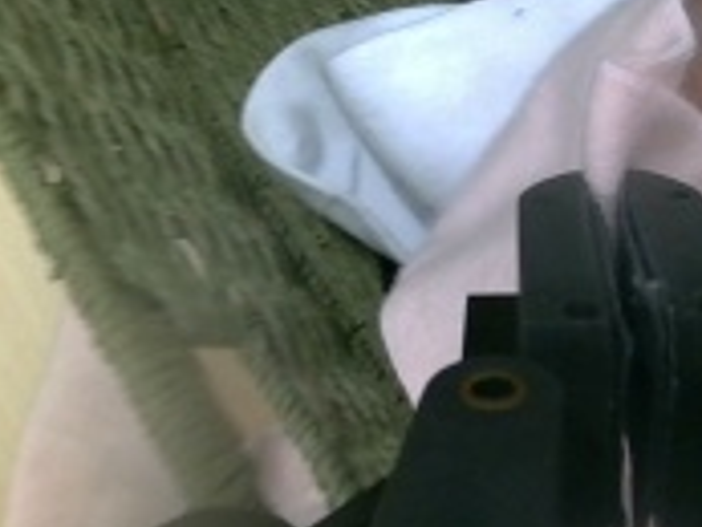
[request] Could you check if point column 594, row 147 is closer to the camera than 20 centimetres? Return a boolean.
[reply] true
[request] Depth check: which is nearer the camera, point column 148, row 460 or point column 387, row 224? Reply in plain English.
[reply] Comparing how far point column 148, row 460 and point column 387, row 224 are from the camera, the nearer is point column 387, row 224.
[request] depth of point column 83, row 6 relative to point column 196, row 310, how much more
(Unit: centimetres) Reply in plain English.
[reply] The additional distance from the camera to point column 83, row 6, beyond point column 196, row 310, is 5.7 centimetres.
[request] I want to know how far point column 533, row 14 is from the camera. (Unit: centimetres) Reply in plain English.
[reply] From the lens, point column 533, row 14 is about 22.2 centimetres away.
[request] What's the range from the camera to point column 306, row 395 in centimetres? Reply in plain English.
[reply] The depth at point column 306, row 395 is 20.8 centimetres.
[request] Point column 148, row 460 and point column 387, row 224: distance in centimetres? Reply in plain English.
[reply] distance from point column 148, row 460 to point column 387, row 224 is roughly 11.6 centimetres
